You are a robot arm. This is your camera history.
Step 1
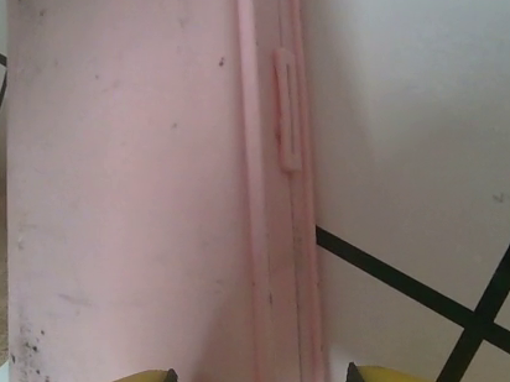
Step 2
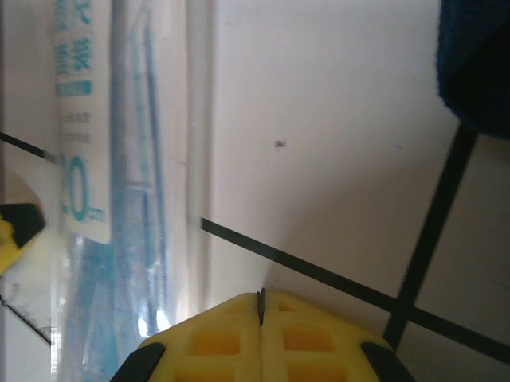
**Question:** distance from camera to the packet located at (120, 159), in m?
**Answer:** about 0.120 meters

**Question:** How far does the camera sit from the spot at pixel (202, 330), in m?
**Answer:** about 0.070 meters

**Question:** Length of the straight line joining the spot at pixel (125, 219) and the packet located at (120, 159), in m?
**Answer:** about 0.023 meters

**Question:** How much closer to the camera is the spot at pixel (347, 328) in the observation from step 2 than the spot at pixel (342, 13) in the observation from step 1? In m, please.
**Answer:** 0.051 meters

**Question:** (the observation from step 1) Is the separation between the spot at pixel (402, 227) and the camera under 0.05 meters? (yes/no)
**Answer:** no

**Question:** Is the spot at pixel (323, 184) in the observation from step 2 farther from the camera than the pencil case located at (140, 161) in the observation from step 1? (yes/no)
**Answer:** no

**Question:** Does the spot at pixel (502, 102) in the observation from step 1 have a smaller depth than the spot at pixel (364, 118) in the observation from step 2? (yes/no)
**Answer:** no

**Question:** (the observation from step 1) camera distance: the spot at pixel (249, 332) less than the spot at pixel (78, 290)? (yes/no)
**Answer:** yes

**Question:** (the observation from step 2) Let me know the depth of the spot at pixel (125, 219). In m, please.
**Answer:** about 0.122 meters

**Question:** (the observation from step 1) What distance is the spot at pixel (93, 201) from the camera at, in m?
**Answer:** about 0.119 meters

